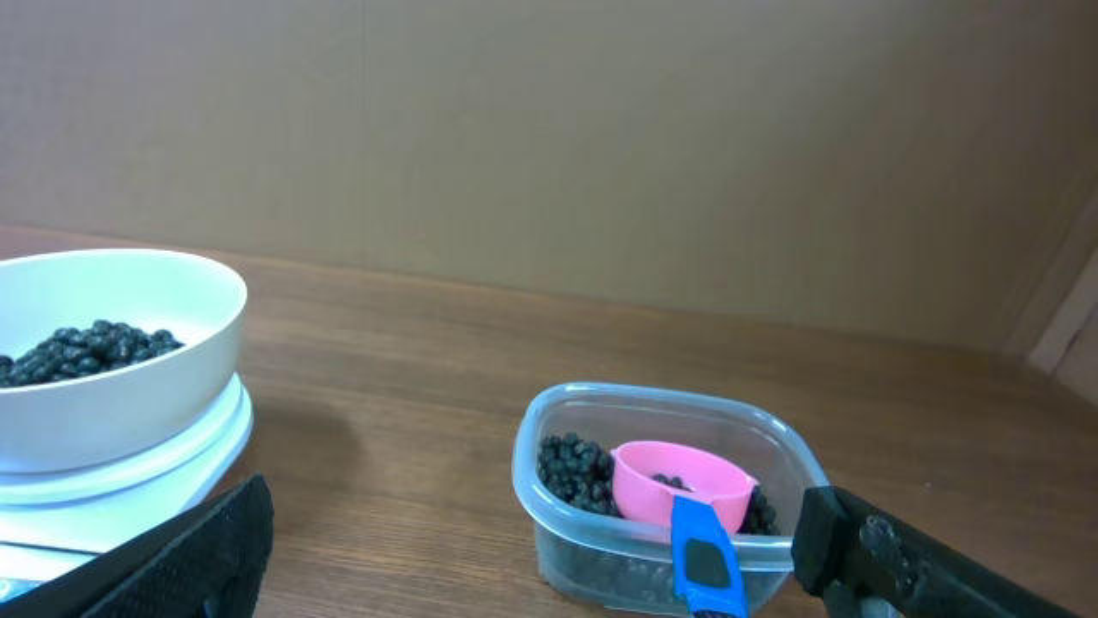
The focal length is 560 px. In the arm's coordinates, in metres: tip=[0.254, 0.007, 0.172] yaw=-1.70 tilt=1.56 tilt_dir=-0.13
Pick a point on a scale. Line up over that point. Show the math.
Scale: at (78, 512)
Going straight down, the gripper lands: below the picture
Gap right in the picture ≈ -0.213 m
Gap up in the picture ≈ 0.130 m
Picture right, in the arm's axes = (cos(yaw), sin(yaw)) = (cos(-1.70), sin(-1.70)) = (-0.129, -0.992)
Picture up, in the arm's axes = (-sin(yaw), cos(yaw)) = (0.992, -0.129)
Move = gap right × picture right + gap up × picture up = -0.213 × (-0.129, -0.992) + 0.130 × (0.992, -0.129) = (0.156, 0.195) m
Goal = tip + move = (0.254, 0.007) + (0.156, 0.195) = (0.410, 0.202) m
Length of the move = √(0.156² + 0.195²) = 0.250 m
Lined up before moving (within 0.02 m)? 0.250 ≥ 0.02, so no
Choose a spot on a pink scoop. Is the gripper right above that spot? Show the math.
Pink scoop: at (704, 471)
Going straight down, the gripper lands: below the picture
Gap right in the picture ≈ 0.110 m
Gap up in the picture ≈ 0.184 m
Picture right, in the arm's axes = (cos(yaw), sin(yaw)) = (cos(-1.70), sin(-1.70)) = (-0.129, -0.992)
Picture up, in the arm's axes = (-sin(yaw), cos(yaw)) = (0.992, -0.129)
Move = gap right × picture right + gap up × picture up = 0.110 × (-0.129, -0.992) + 0.184 × (0.992, -0.129) = (0.168, -0.133) m
Goal = tip + move = (0.254, 0.007) + (0.168, -0.133) = (0.422, -0.126) m
Length of the move = √(0.168² + (-0.133)²) = 0.214 m
Lined up (within 0.02 m)? 0.214 ≥ 0.02, so no
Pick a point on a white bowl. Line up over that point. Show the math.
White bowl: at (78, 423)
Going straight down, the gripper lands: below the picture
Gap right in the picture ≈ -0.202 m
Gap up in the picture ≈ 0.131 m
Picture right, in the arm's axes = (cos(yaw), sin(yaw)) = (cos(-1.70), sin(-1.70)) = (-0.129, -0.992)
Picture up, in the arm's axes = (-sin(yaw), cos(yaw)) = (0.992, -0.129)
Move = gap right × picture right + gap up × picture up = -0.202 × (-0.129, -0.992) + 0.131 × (0.992, -0.129) = (0.156, 0.183) m
Goal = tip + move = (0.254, 0.007) + (0.156, 0.183) = (0.410, 0.190) m
Length of the move = √(0.156² + 0.183²) = 0.240 m
Lined up before moving (within 0.02 m)? 0.240 ≥ 0.02, so no
